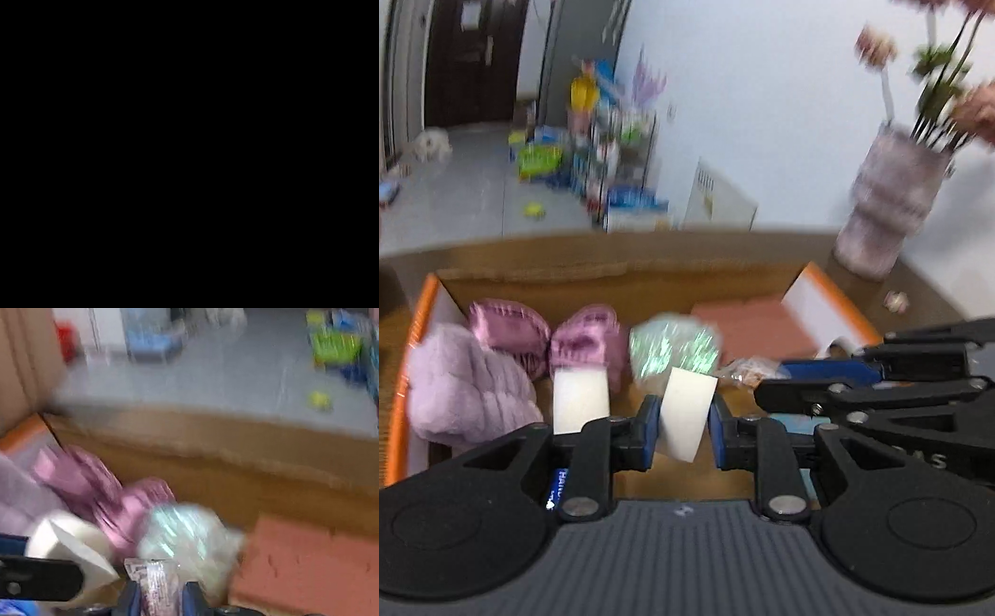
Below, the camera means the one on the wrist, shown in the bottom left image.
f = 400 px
Is the separation between the flat terracotta sponge block @ (x=314, y=577) and the camera under 0.5 metres? Answer yes or no. Yes
how far away is the surface at (x=112, y=335) from the camera in this shot
I need it in m. Just the number. 2.756
Which is farther out, the surface at (x=172, y=557) or the surface at (x=247, y=515)? surface at (x=247, y=515)
farther from camera: the surface at (x=191, y=486) or the surface at (x=77, y=416)? surface at (x=77, y=416)
Need depth of the surface at (x=15, y=472) from the camera. I need it in m. Just the number. 0.266
From the camera, how far is the surface at (x=288, y=523) in m? Just the number. 0.269
Estimate the distance that separates the surface at (x=15, y=472) and the flat terracotta sponge block @ (x=314, y=577). I need it in m. Just the number. 0.217
How far is it from the surface at (x=77, y=416) over to the surface at (x=247, y=515) in m? Just the number. 0.298
